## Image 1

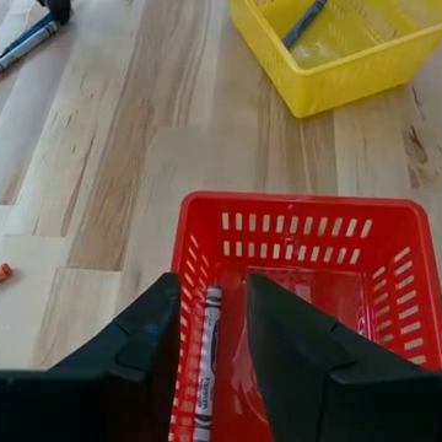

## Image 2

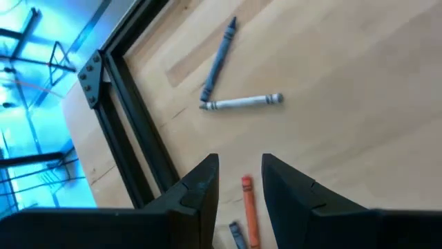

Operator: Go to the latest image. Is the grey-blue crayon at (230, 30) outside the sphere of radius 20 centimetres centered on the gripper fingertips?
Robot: No
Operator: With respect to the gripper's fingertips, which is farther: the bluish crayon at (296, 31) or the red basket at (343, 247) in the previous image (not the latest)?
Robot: bluish crayon
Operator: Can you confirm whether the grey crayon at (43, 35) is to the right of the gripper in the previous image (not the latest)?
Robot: No
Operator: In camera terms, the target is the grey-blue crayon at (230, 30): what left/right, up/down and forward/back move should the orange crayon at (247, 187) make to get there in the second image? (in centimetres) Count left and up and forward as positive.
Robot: +1.7, +16.1, -0.2
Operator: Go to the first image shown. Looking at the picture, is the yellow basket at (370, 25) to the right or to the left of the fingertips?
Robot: right
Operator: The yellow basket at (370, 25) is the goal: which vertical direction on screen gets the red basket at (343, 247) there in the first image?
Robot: up
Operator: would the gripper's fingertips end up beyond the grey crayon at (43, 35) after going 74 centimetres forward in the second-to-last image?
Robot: Yes
